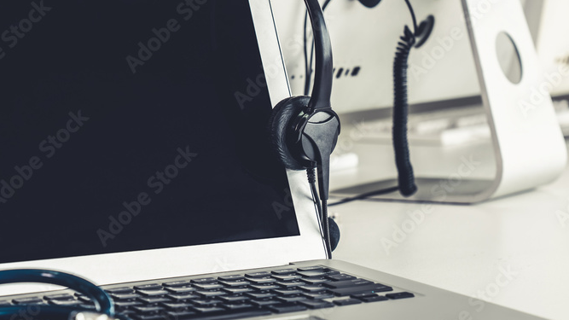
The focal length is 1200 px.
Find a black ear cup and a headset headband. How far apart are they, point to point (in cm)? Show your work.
Black ear cup: at (283, 131), depth ≈ 85.8 cm
Headset headband: at (319, 39), depth ≈ 89.8 cm
Gap across the image ≈ 7.6 cm
Depth gap = 89.8 - 85.8 = 4.0 cm
Distance = sqrt(gap across the image^2 + depth gap^2) = sqrt(7.6^2 + 4.0^2) = 8.6 cm
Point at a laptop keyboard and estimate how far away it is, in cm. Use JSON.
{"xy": [211, 299], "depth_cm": 73.7}
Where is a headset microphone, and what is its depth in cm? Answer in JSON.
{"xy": [308, 113], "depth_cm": 86.3}
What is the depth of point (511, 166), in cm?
110.6
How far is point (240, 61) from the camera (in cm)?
88.9
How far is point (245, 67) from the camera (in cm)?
89.0
